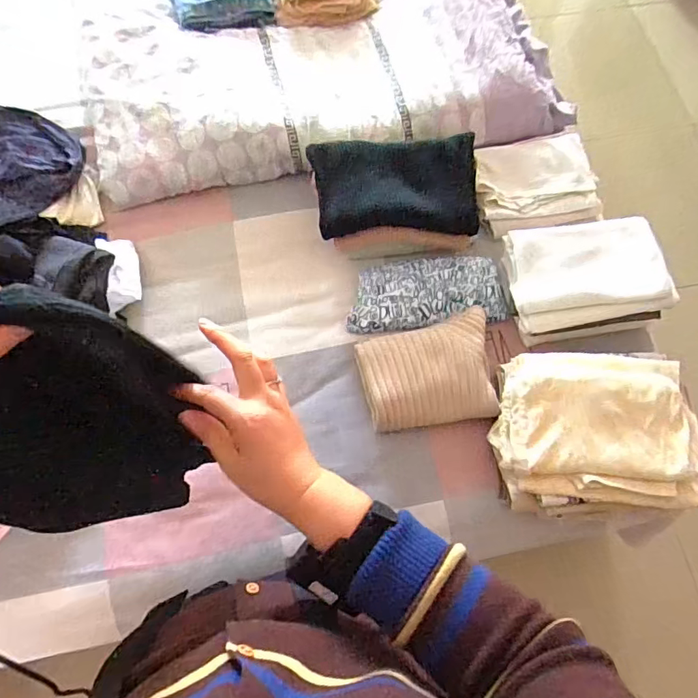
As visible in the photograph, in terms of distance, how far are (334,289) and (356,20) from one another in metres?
0.592

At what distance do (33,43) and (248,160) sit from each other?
0.583 meters

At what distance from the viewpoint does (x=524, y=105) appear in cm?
101.2

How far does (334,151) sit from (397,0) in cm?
45.6

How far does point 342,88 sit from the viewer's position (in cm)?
100.1

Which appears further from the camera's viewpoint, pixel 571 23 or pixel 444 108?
pixel 571 23

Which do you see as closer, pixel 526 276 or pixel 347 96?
pixel 526 276

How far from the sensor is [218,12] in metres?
1.025

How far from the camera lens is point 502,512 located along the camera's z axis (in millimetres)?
856

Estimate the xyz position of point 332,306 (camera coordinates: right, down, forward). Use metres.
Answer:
(-0.032, -0.080, 0.968)

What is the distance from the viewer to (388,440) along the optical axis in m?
0.861

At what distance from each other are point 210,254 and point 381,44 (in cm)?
55.6

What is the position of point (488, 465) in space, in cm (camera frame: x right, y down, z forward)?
(23.5, 19.6, 85.4)

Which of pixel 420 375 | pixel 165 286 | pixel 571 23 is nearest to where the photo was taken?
pixel 420 375

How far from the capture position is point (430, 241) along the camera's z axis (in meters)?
0.950

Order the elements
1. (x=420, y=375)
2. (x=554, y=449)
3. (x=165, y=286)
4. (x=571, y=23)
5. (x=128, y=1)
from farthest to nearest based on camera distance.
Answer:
(x=571, y=23) > (x=128, y=1) > (x=165, y=286) > (x=420, y=375) > (x=554, y=449)

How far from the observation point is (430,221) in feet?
3.083

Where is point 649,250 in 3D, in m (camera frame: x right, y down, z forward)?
(0.516, -0.170, 0.872)

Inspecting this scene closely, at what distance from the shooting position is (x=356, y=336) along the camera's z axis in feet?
3.018

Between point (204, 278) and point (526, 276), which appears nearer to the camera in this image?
point (526, 276)

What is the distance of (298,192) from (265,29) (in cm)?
34.5

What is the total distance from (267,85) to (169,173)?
0.840 ft

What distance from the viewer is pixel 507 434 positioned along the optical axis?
0.788m
